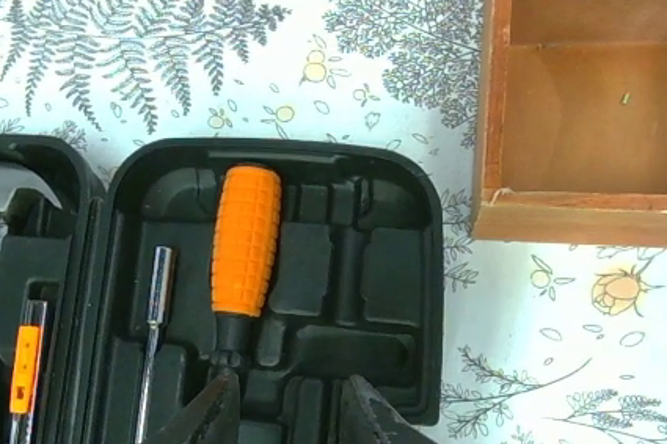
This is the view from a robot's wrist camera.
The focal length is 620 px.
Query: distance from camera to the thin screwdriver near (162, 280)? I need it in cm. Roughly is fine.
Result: Around 26 cm
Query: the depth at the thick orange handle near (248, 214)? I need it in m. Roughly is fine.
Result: Around 0.25 m
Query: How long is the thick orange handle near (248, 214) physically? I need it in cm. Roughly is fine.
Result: Around 6 cm
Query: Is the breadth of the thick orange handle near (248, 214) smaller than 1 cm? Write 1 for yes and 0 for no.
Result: 0
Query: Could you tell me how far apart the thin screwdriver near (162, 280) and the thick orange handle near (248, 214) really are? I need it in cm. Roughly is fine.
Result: Around 5 cm
